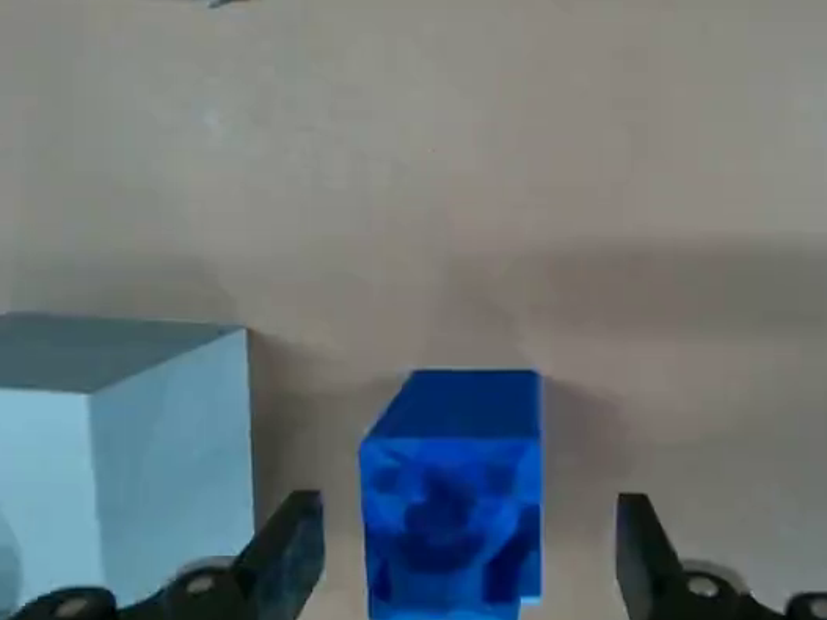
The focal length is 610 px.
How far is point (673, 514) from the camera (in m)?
0.219
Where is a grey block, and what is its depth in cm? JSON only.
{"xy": [127, 430], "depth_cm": 15.4}
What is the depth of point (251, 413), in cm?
21.9
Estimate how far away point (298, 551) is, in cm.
13.0
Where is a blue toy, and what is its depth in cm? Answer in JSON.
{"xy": [451, 496], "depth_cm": 14.4}
